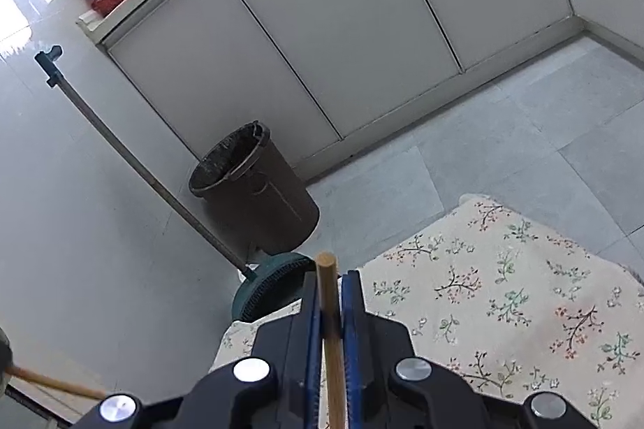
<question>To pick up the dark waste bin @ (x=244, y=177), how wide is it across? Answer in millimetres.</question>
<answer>224 mm</answer>
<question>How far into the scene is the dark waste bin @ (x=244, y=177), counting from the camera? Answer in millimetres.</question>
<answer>1023 mm</answer>
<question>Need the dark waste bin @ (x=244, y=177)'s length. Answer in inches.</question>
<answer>14.8 in</answer>
